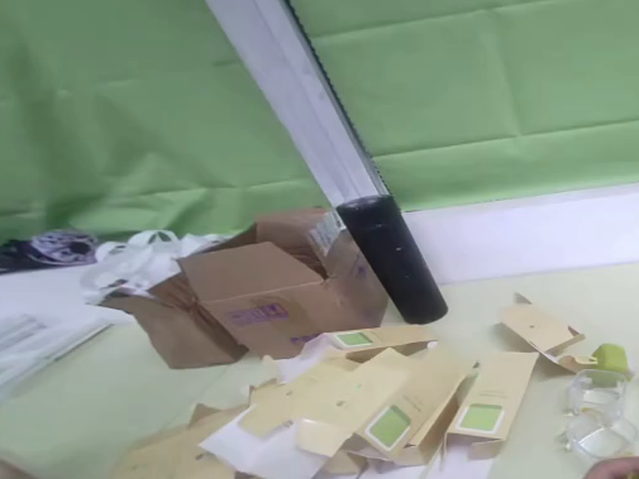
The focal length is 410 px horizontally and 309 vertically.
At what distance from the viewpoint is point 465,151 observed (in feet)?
2.04

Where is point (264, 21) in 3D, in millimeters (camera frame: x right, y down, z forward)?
(-45, -331, 612)

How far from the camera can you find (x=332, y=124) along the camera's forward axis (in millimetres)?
641

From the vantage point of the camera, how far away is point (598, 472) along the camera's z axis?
0.572 ft

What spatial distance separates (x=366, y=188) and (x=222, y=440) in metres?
0.46

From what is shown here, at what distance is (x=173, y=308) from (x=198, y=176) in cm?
33.7

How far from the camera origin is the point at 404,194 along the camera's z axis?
696 millimetres

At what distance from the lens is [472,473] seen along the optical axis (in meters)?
0.28

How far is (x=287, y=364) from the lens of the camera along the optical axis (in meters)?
0.47

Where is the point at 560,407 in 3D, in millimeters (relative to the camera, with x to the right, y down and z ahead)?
(194, 200, 301)

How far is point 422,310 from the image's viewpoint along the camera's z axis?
1.774 ft

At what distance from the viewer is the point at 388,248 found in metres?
0.51

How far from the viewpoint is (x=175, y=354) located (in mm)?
677

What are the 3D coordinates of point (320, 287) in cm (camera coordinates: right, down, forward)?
(-0.1, 7.1, 51.4)
